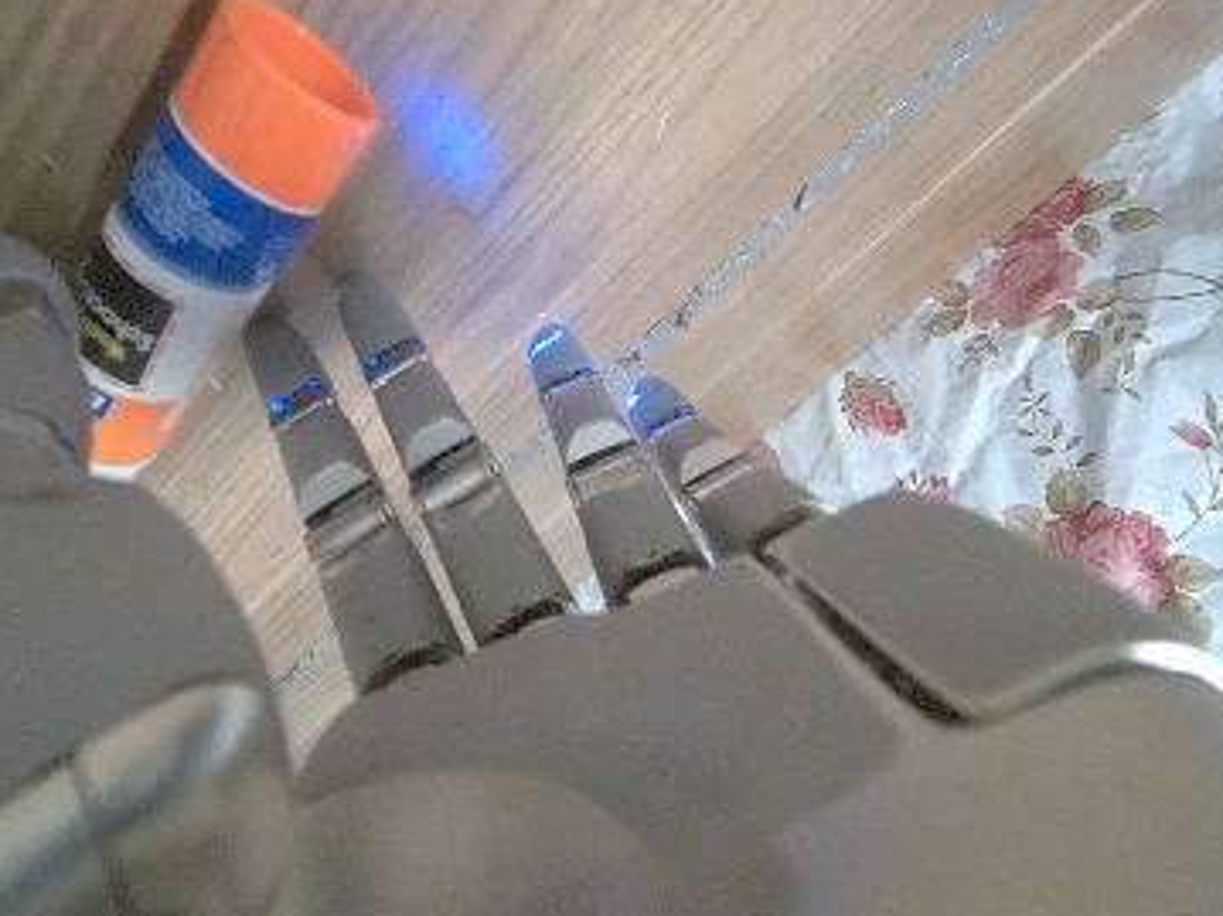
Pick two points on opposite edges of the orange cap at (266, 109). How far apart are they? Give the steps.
True span ≈ 2.6 cm
Opposite edges: (224, 168), (318, 38)
Span in pixels = √((318 − 224)² + (168 − 38)²) = 160 px
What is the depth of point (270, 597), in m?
0.295
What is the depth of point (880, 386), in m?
0.503
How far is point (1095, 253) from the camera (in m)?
0.446
